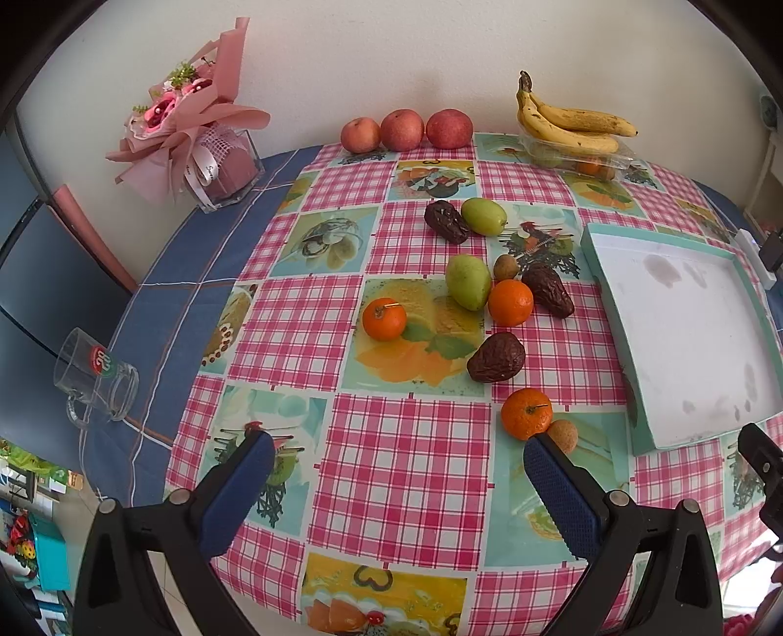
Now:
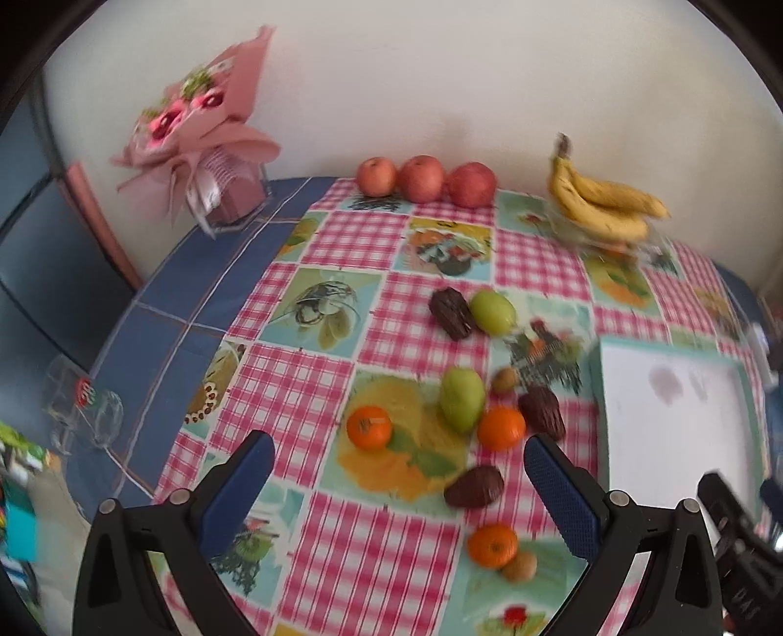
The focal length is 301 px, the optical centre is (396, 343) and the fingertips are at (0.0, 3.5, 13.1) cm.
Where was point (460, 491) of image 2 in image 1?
[483, 362]
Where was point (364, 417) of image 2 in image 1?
[378, 305]
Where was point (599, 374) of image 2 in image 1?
[595, 259]
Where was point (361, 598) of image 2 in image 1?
[398, 500]
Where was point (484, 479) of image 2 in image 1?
[505, 344]
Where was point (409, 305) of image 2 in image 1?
[407, 224]
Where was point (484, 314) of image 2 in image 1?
[476, 215]
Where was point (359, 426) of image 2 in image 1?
[374, 314]
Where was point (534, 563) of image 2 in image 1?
[574, 430]
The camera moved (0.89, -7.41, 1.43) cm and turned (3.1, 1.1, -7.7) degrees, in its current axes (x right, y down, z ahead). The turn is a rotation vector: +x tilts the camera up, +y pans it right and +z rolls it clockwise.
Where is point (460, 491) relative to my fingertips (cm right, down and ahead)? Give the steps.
Same point in image 1: (483, 362)
Lens distortion: too large to triangulate
Depth by eye ≈ 19.1 cm
Right of the camera ≈ 4.5 cm
Down from the camera ≈ 10.4 cm
From the fingertips = (right, down, depth) − fingertips = (4.5, 10.4, 19.1) − (0.0, 3.5, 13.1) = (4.5, 6.9, 6.0) cm
If I closed now, would that point be between the fingertips? no
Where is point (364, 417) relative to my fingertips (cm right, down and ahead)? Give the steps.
Same point in image 1: (378, 305)
Lens distortion: small
Corrected for the turn = (378, 305) rotated by (-3.1, -1.1, 7.7) degrees = (376, 319)
Parallax in y = 319 − 417 = -98 px
Pixels from centre = 319 − 343 = -24 px
Depth = (focal length × move down − pixels from centre × move ahead) ÷ parallax = (301 × (-7.41) − (-24) × 1.43) ÷ (-98) = (-2230.41 − (-34.32)) ÷ (-98) = -2196.09 ÷ (-98) = 22.4 cm
Right of the camera ≈ -2.5 cm
Down from the camera ≈ 5.6 cm
From the fingertips = (right, down, depth) − fingertips = (-2.5, 5.6, 22.4) − (0.0, 3.5, 13.1) = (-2.5, 2.1, 9.3) cm
If I closed now, would that point be between the fingertips? no
